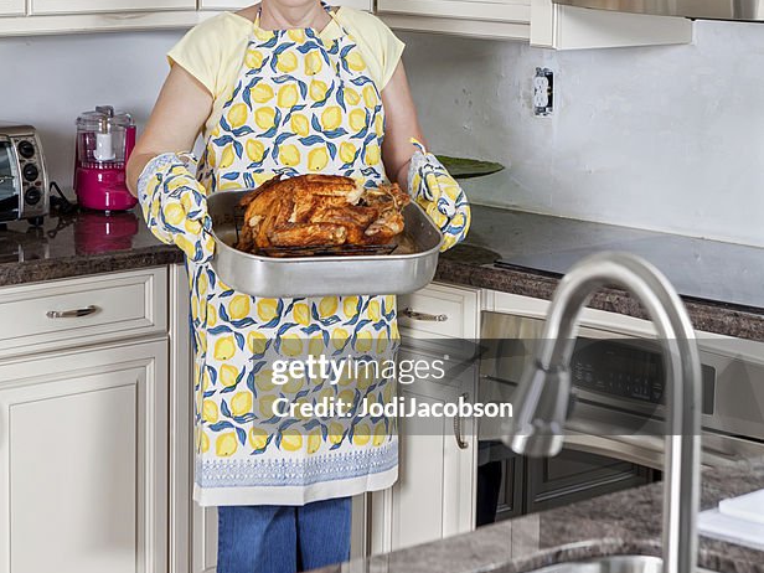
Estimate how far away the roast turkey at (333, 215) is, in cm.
235.4
